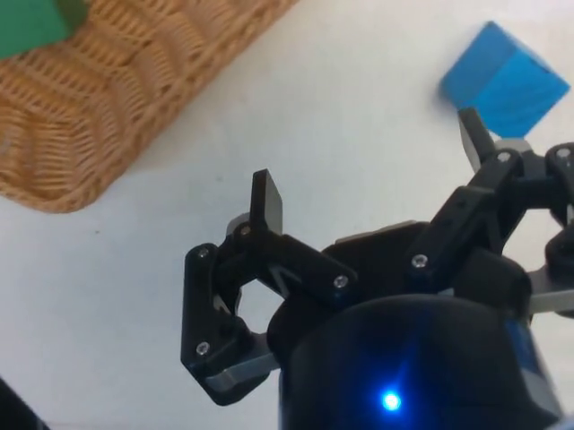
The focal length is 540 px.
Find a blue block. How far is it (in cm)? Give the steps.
Location: (507, 81)
Edges: (462, 54), (541, 117)
Apparent size = √((541 - 462)² + (117 - 54)²) = 101 px
Actual size ≈ 6.7 cm
Depth = focal length · actual size / apparent size = 540 · 6.7 / 101 = 35.8 cm
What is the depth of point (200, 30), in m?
0.313
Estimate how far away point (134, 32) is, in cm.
33.7
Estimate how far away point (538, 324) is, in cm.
55.0
